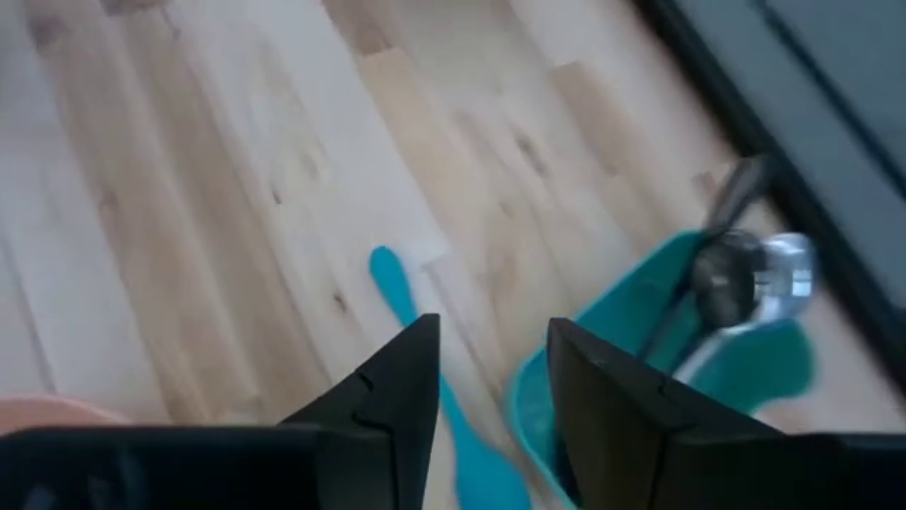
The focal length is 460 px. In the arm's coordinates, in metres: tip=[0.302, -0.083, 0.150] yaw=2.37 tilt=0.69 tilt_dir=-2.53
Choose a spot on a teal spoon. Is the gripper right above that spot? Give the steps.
Teal spoon: at (491, 489)
Spot straight below the gripper: (428, 378)
Error right in the image ~ 0.036 m
Error up in the image ~ -0.058 m
Image right, in the arm's axes = (cos(yaw), sin(yaw)) = (cos(2.37), sin(2.37)) = (-0.717, 0.697)
Image up, in the arm's axes = (-sin(yaw), cos(yaw)) = (-0.697, -0.717)
Move = error right * image right + error up * image up = 0.036 * (-0.717, 0.697) + (-0.058) * (-0.697, -0.717) = (0.015, 0.067) m
Target = tip + move = (0.302, -0.083) + (0.015, 0.067) = (0.317, -0.016) m
Distance to move = sqrt(0.015**2 + 0.067**2) = 0.069 m
Lined up (within 0.02 m)? 0.069 >= 0.02, so no
